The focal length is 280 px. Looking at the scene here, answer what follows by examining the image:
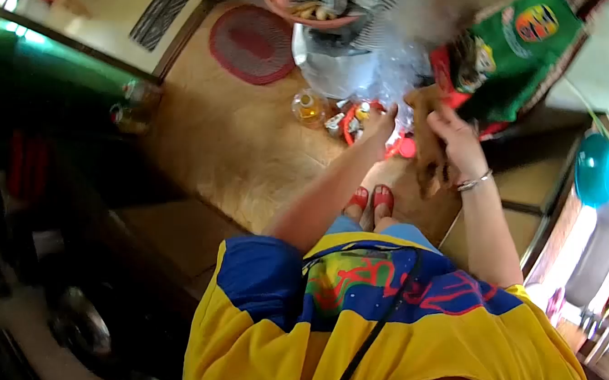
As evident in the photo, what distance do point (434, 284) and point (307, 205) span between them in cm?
20.7

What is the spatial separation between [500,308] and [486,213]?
156 mm

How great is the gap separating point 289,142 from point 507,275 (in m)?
1.295

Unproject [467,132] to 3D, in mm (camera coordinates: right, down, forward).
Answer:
(239, -83, 354)

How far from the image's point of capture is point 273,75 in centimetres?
144.2

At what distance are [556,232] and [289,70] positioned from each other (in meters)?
1.429

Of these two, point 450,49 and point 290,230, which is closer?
point 290,230

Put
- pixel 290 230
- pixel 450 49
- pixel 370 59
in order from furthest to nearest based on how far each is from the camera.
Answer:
pixel 370 59, pixel 450 49, pixel 290 230

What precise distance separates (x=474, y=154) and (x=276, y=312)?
33.1cm

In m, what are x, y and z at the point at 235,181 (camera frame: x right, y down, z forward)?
(-0.378, -0.045, 1.501)

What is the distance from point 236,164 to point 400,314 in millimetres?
1353

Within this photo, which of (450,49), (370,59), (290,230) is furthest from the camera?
(370,59)

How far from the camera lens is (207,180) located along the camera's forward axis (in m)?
1.522

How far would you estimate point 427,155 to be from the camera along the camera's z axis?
1.306ft

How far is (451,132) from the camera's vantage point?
0.354m

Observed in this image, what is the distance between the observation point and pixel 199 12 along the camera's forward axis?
56.79 inches

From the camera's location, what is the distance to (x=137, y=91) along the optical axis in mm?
1368

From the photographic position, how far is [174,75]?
1.497 m

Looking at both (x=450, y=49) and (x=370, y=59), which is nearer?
(x=450, y=49)

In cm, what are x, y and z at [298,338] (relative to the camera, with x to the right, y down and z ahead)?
(-0.7, 11.2, 19.0)

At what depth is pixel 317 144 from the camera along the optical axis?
150.5 centimetres

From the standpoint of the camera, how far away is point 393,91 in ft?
3.234
